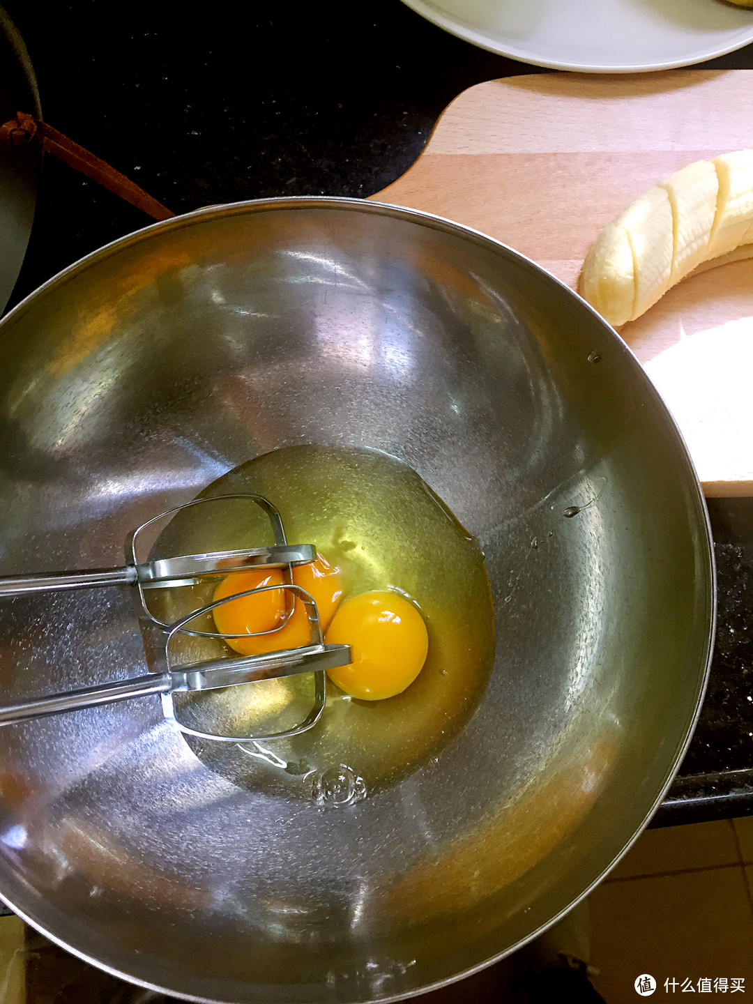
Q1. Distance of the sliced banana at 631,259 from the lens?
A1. 10.5 inches

